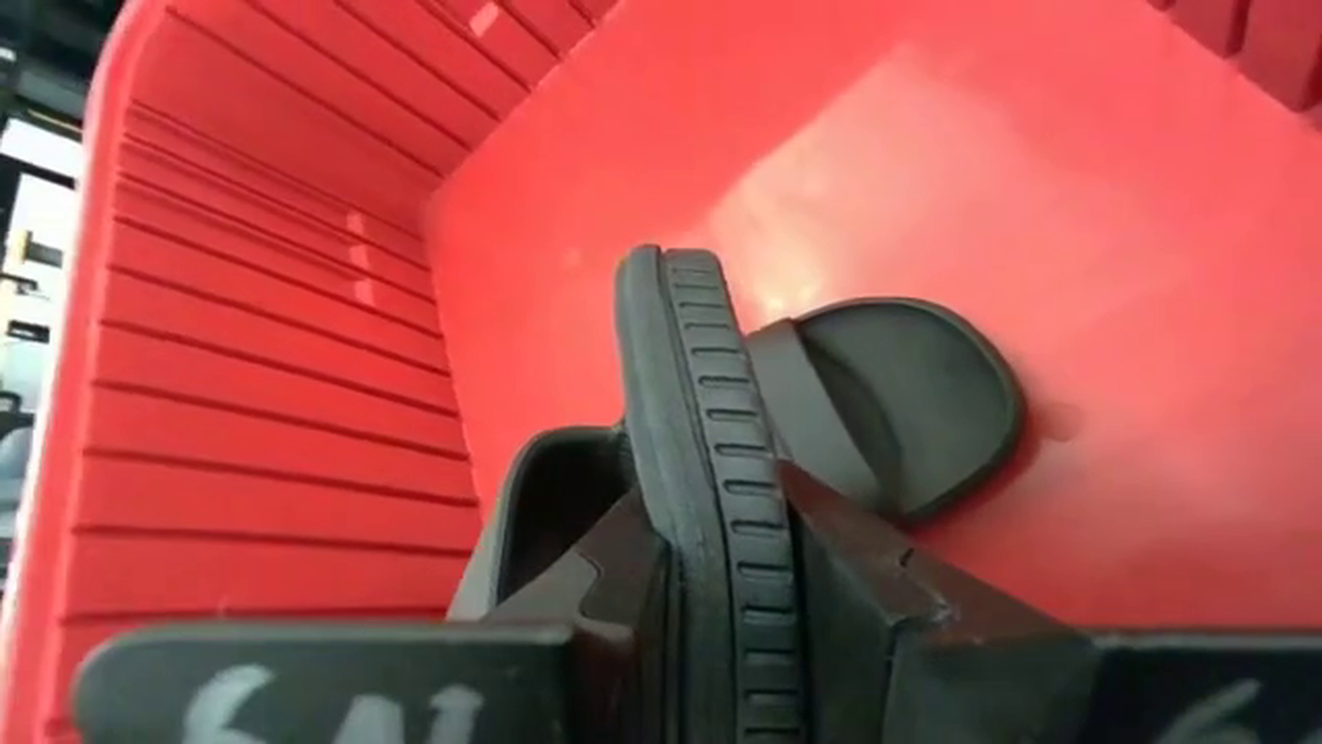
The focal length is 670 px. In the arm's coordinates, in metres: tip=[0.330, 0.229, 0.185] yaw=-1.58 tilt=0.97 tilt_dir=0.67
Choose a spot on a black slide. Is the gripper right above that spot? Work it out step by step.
Black slide: at (690, 393)
Going straight down, the gripper lands at: (1043, 559)
Error right in the image ≈ 0.009 m (measured in the arm's xy plane; from this camera angle, the point appears left of the landing spot)
Error up in the image ≈ 0.011 m
Image right, in the arm's axes = (cos(yaw), sin(yaw)) = (cos(-1.58), sin(-1.58)) = (-0.009, -1.000)
Image up, in the arm's axes = (-sin(yaw), cos(yaw)) = (1.000, -0.009)
Move = error right × image right + error up × image up = 0.009 × (-0.009, -1.000) + 0.011 × (1.000, -0.009) = (0.011, -0.009) m
New position = tip + move = (0.330, 0.229) + (0.011, -0.009) = (0.341, 0.220) m
Length of the move = √(0.011² + (-0.009)²) = 0.014 m
Lined up (within 0.02 m)? 0.014 < 0.02, so yes
